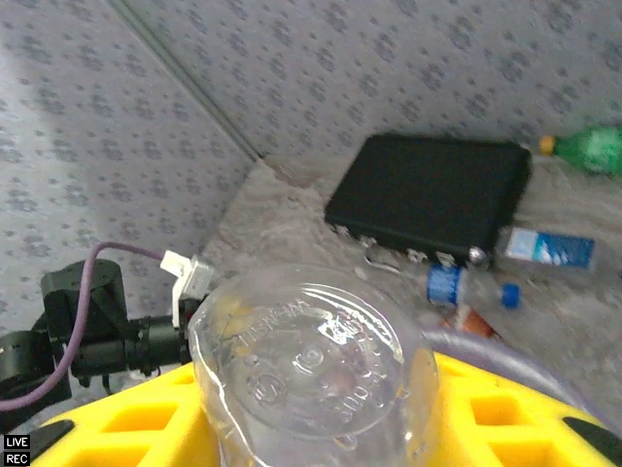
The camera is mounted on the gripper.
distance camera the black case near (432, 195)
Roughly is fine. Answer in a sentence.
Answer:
In camera coordinates, the black case near (432, 195) has a depth of 59 cm.
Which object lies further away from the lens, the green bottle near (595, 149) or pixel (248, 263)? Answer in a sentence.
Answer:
Ranking the green bottle near (595, 149) and pixel (248, 263) by depth, the farther comes out as pixel (248, 263).
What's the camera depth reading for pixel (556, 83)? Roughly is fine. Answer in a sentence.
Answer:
Relative to the camera, pixel (556, 83) sits at a depth of 51 cm.
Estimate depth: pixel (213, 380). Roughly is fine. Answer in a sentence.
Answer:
From the look of it, pixel (213, 380) is 8 cm from the camera.
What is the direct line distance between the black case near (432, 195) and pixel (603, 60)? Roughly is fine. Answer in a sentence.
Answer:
The actual distance between the black case near (432, 195) and pixel (603, 60) is close to 26 cm.
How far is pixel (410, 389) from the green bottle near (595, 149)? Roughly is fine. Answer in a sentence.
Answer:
Going straight from pixel (410, 389) to the green bottle near (595, 149) covers 58 cm.
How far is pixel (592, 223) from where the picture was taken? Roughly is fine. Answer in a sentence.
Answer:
The distance from the camera to pixel (592, 223) comes out to 51 cm.
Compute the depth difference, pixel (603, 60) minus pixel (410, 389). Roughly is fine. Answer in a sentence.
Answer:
Subtracting the depth of pixel (410, 389) from that of pixel (603, 60) gives 38 cm.
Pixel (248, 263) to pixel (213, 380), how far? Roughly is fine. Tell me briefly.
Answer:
Pixel (248, 263) and pixel (213, 380) are 75 cm apart.
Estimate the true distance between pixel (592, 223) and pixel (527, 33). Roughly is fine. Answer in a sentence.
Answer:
Pixel (527, 33) lies at a distance from pixel (592, 223) of about 27 cm.
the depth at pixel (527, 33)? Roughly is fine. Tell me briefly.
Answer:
Measured from the camera, pixel (527, 33) is 47 cm away.
